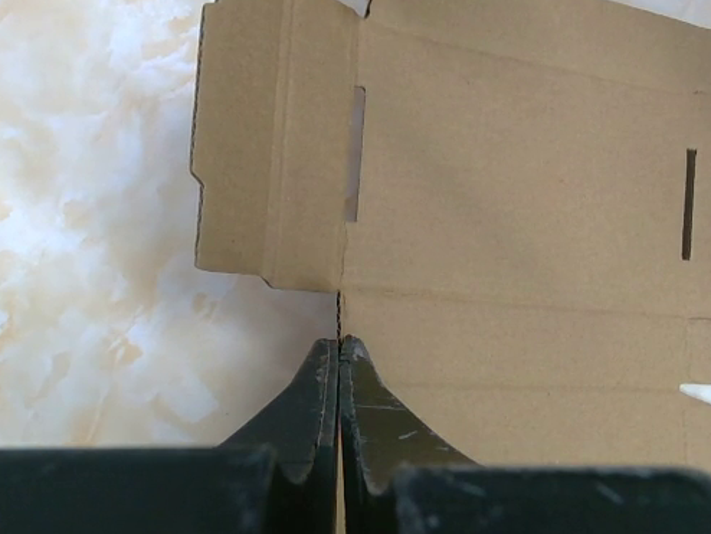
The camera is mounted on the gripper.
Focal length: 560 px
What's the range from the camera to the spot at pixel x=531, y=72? 7.3 inches
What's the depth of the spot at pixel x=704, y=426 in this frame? 7.7 inches
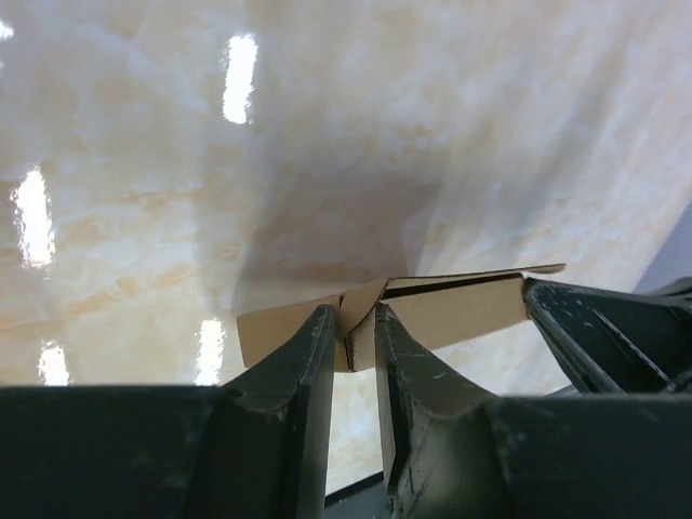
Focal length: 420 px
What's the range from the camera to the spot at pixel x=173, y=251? 7.3 inches
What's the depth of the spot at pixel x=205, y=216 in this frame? 7.3 inches
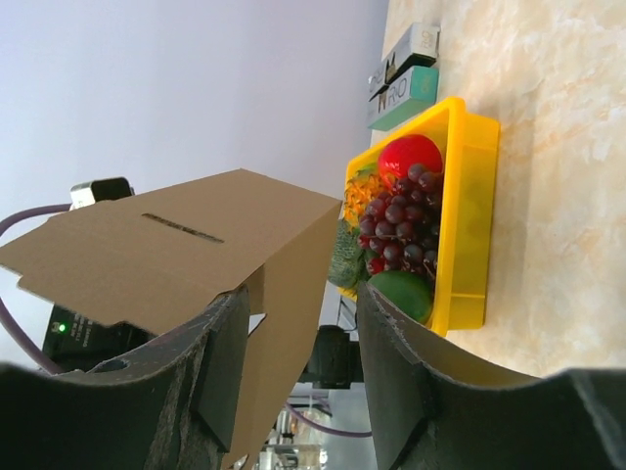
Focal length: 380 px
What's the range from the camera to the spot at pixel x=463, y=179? 14.9 inches
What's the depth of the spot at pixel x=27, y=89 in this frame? 28.4 inches
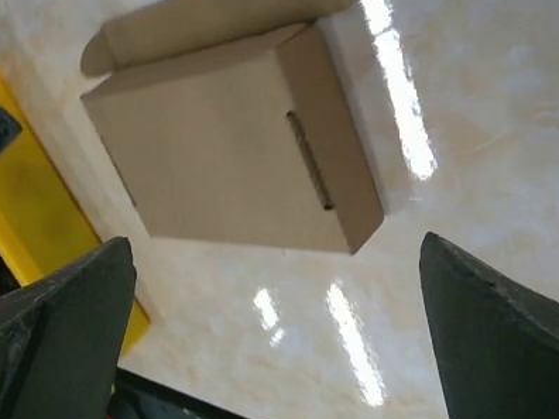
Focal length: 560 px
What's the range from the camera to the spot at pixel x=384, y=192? 8.6 inches
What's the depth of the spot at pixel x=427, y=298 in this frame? 5.7 inches
